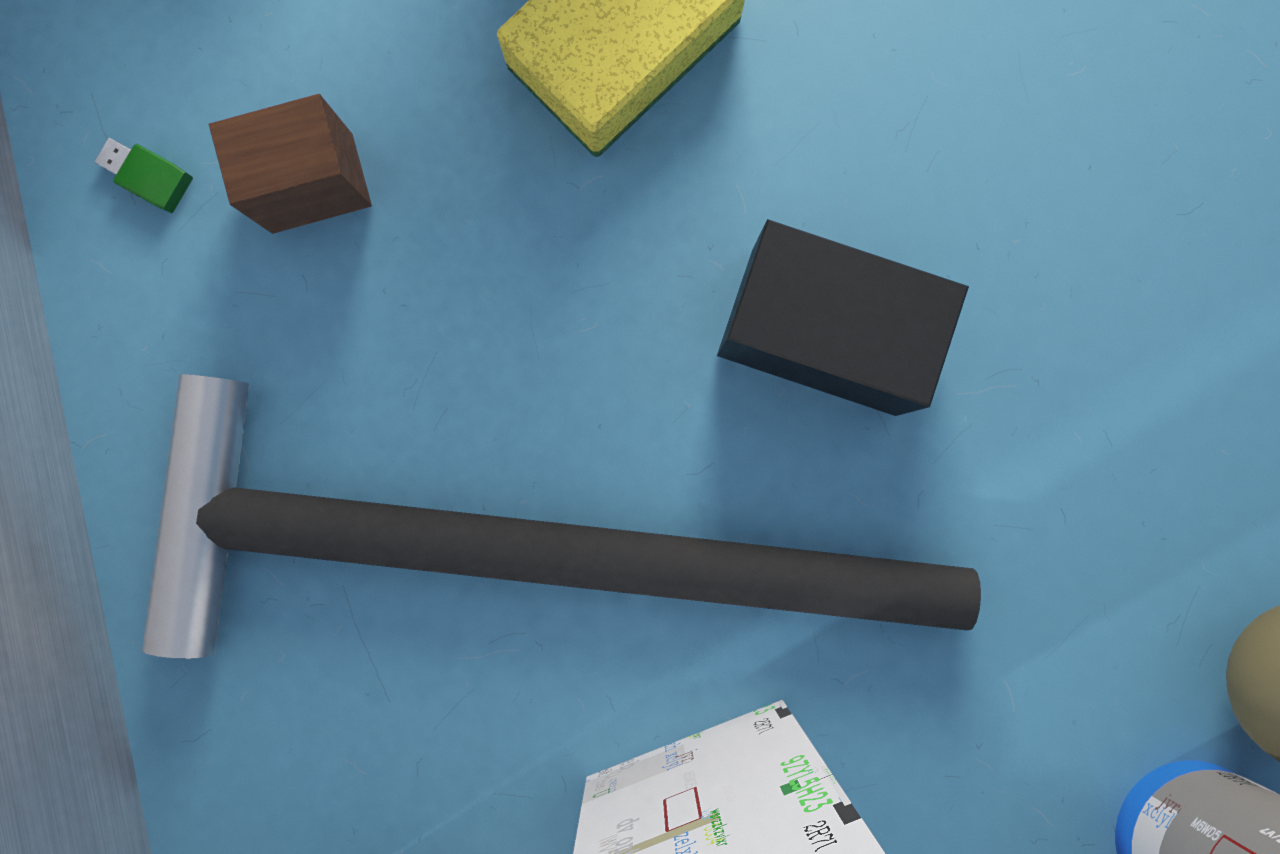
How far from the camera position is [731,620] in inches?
17.39

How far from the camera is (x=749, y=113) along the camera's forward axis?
1.486 feet

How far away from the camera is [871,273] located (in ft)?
1.295

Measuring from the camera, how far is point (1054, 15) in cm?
45.5

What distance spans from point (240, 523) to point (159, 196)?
0.141 metres

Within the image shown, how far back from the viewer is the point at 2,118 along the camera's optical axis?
450mm

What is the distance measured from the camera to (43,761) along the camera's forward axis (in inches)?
14.90

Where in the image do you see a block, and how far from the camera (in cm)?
(290, 164), 40.3 cm

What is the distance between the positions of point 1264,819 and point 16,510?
459 millimetres

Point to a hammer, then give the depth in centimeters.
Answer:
[482, 546], 41.8 centimeters

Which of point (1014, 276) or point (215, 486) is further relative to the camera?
point (1014, 276)

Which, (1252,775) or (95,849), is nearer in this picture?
(95,849)

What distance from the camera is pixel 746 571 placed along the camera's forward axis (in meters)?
0.417

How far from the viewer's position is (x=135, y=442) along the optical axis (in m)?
0.445

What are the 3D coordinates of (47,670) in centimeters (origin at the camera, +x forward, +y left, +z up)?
(39.3, 21.8, -9.0)

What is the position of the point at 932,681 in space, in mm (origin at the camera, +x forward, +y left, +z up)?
(440, -120, -105)

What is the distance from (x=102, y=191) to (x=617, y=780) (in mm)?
323

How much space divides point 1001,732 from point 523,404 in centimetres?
23.9
